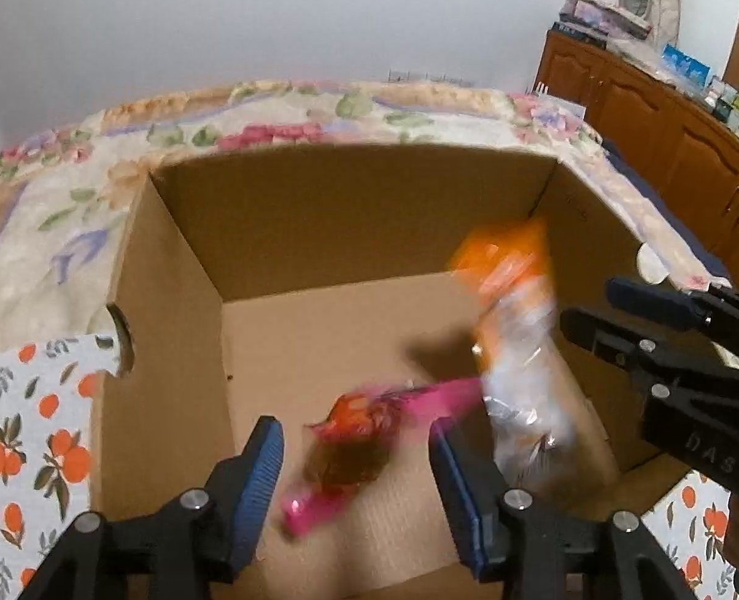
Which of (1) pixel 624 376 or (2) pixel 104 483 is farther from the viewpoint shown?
(1) pixel 624 376

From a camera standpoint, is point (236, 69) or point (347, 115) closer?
point (347, 115)

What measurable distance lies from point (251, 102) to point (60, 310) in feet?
1.663

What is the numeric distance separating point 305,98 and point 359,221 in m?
0.505

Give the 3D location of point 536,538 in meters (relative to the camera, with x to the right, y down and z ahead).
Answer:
(0.034, 0.047, 0.059)

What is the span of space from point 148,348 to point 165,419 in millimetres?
33

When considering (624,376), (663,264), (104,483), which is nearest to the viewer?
(104,483)

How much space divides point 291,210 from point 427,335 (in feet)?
0.451

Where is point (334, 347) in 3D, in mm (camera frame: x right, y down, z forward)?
(-25, 34, 270)

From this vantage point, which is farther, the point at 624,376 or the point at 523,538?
the point at 624,376

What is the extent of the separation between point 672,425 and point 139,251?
8.88 inches

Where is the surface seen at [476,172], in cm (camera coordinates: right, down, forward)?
(8.0, -9.6, 26.4)

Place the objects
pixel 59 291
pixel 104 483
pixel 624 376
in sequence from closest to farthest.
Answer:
pixel 104 483, pixel 624 376, pixel 59 291

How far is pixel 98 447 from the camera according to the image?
3.43 inches

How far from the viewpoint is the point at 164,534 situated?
0.187 ft

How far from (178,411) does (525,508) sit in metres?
0.153

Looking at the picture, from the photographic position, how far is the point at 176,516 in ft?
0.205

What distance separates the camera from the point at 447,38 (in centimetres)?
134.4

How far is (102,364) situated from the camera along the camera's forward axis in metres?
0.232

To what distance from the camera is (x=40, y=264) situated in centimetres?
31.8

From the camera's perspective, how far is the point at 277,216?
244 mm

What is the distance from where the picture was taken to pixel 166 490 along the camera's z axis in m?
0.117

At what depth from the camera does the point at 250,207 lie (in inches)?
9.13
